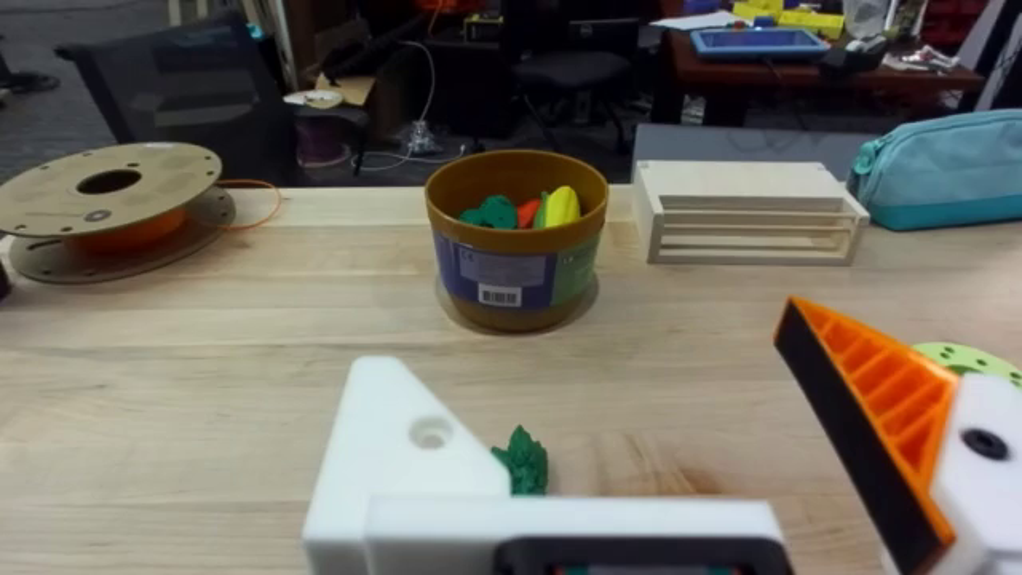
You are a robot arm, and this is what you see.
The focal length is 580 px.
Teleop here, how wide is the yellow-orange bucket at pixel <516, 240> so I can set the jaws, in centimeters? Side to side, the width of the yellow-orange bucket at pixel <516, 240> is about 12.0cm.
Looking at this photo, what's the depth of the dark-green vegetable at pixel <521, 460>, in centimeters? From where the picture was taken, the dark-green vegetable at pixel <521, 460> is about 32.7cm away.
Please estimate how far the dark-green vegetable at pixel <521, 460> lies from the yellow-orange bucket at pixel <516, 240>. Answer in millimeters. The straight-line distance between the dark-green vegetable at pixel <521, 460> and the yellow-orange bucket at pixel <516, 240> is 143mm.
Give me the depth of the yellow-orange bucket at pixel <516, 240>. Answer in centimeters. The distance between the lens and the yellow-orange bucket at pixel <516, 240> is 38.8cm.
